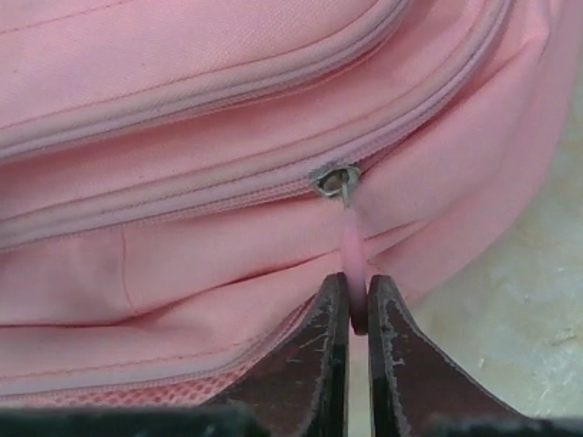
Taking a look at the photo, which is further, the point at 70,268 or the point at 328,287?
the point at 70,268

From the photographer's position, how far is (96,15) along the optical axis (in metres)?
0.16

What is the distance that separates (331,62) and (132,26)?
50mm

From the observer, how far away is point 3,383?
7.79 inches

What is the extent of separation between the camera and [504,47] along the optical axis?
0.538ft

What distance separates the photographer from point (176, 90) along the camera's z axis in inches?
6.22

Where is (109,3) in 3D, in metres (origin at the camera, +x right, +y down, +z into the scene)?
(-0.045, -0.054, 0.161)

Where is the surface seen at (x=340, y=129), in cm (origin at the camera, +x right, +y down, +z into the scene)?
(1.3, -2.3, 16.0)

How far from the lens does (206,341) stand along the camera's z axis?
181mm

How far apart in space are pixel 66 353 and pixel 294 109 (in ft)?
0.32

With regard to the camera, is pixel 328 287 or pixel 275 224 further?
pixel 275 224

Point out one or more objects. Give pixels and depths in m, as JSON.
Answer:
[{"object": "metal slider", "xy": [335, 181], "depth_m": 0.165}]

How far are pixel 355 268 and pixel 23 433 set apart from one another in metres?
0.12

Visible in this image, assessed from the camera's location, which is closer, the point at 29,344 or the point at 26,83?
the point at 26,83

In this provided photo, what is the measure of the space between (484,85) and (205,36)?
2.95 inches

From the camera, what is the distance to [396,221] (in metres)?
0.17

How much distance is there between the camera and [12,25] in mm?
169

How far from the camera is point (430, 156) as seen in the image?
166 millimetres
